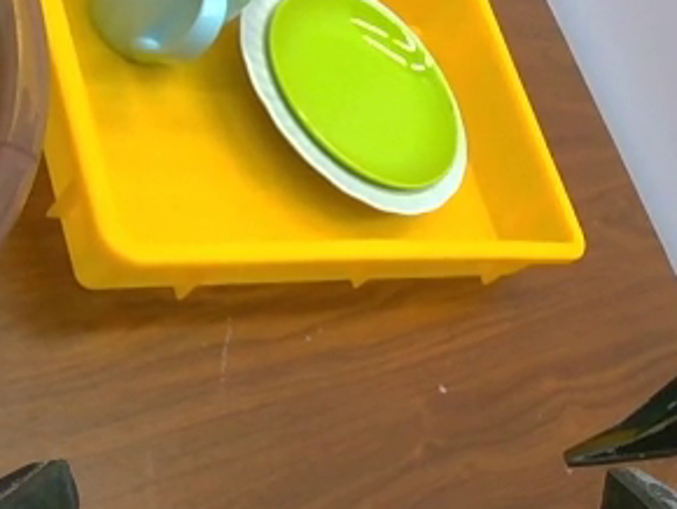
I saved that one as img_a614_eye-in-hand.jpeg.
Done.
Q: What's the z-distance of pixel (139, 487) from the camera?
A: approx. 42.3 cm
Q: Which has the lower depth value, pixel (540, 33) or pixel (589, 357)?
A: pixel (589, 357)
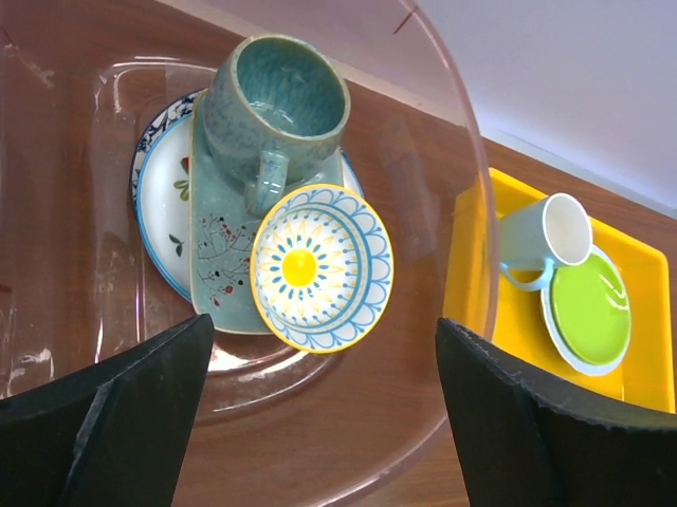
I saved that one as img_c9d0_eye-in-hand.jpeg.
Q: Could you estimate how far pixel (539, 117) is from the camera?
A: approx. 57.7 cm
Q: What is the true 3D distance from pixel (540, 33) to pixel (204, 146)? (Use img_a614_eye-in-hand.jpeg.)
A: approx. 46.5 cm
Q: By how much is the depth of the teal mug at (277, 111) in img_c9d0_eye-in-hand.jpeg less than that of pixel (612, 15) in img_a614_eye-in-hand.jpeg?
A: 58.4 cm
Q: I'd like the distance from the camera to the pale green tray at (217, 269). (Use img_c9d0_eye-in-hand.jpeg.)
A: approx. 32.0 cm
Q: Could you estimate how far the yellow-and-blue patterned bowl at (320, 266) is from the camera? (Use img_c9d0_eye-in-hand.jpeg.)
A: approx. 34.7 cm
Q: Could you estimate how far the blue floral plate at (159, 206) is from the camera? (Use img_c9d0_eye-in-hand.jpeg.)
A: approx. 32.4 cm
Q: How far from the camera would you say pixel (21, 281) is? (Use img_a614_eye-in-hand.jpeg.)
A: approx. 43.7 cm
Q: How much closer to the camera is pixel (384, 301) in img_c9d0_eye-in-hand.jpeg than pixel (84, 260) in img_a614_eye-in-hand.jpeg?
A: 10.5 cm
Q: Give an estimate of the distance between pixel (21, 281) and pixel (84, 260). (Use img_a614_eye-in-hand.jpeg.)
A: approx. 3.3 cm
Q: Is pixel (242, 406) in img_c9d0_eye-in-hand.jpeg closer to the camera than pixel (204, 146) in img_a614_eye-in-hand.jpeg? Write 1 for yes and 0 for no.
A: 1
